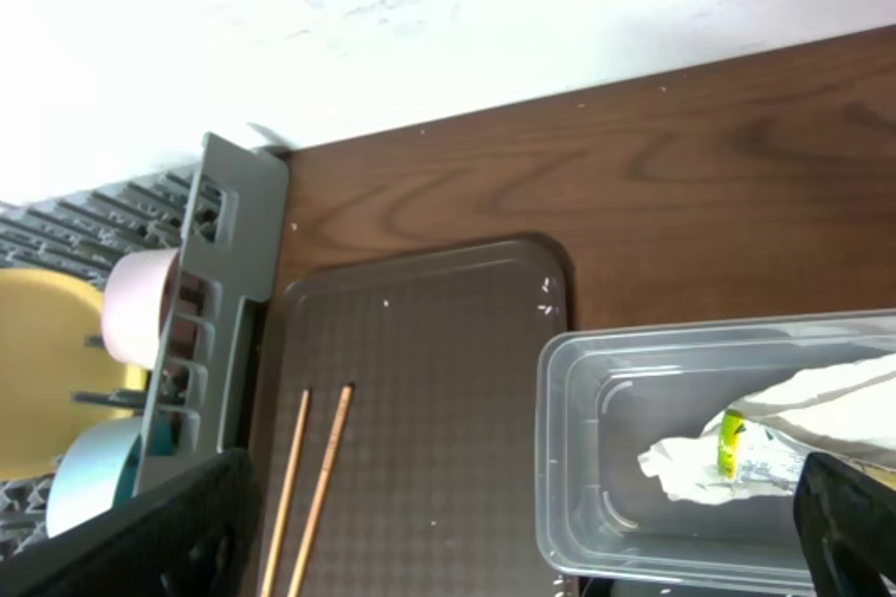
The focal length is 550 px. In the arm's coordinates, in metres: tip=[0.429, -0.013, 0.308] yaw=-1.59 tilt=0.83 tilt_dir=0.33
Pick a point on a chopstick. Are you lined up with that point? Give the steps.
Chopstick: at (348, 388)
Going straight down, the gripper lands at: (679, 494)
Gap right in the image ≈ -0.278 m
Gap up in the image ≈ 0.087 m
Image right, in the arm's axes = (cos(yaw), sin(yaw)) = (cos(-1.59), sin(-1.59)) = (-0.019, -1.000)
Image up, in the arm's axes = (-sin(yaw), cos(yaw)) = (1.000, -0.019)
Move = gap right × image right + gap up × image up = -0.278 × (-0.019, -1.000) + 0.087 × (1.000, -0.019) = (0.092, 0.276) m
Target = tip + move = (0.429, -0.013) + (0.092, 0.276) = (0.521, 0.263) m
Length of the move = √(0.092² + 0.276²) = 0.291 m
Lined up (within 0.02 m)? 0.291 ≥ 0.02, so no
